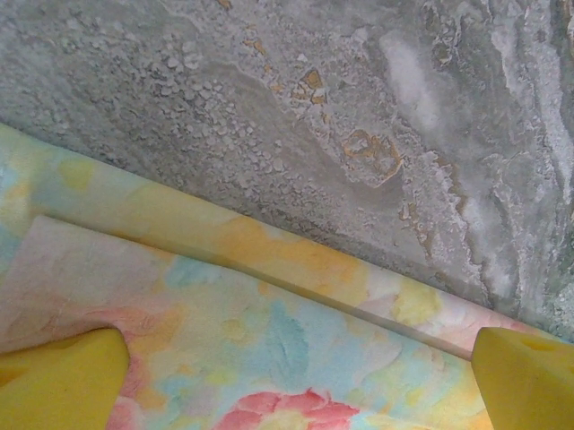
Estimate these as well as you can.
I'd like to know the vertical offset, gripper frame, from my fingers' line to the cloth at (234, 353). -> Jog 0.6 cm down.
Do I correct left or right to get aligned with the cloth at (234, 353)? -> Left!
